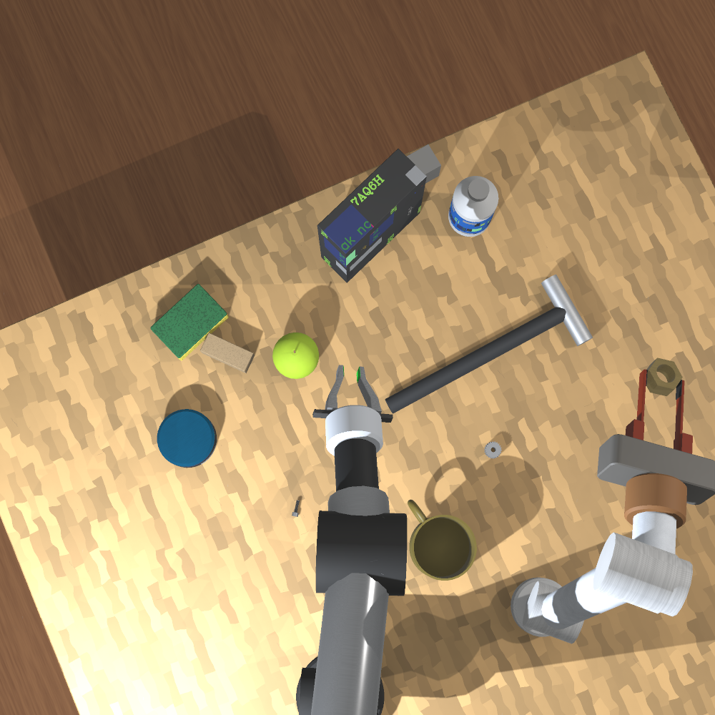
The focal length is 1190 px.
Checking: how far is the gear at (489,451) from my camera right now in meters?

1.76 m.

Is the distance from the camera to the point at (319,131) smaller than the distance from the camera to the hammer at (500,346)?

No.

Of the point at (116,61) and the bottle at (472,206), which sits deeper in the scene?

The point at (116,61).

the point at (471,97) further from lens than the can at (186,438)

Yes.

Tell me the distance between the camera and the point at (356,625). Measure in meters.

1.34 m.

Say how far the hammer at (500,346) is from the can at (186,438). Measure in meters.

0.48 m.

